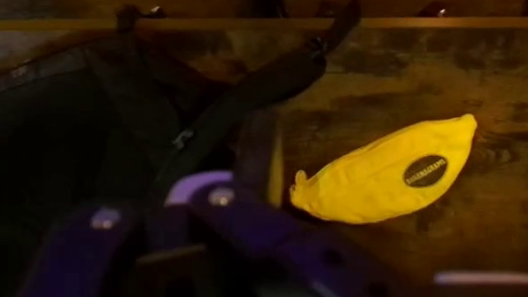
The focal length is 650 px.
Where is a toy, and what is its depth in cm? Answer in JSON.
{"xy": [361, 179], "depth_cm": 69.4}
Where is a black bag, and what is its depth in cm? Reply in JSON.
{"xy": [25, 144], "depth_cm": 63.6}
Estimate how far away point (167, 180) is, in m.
0.64
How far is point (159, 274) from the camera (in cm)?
11.2
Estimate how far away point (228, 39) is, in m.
0.67
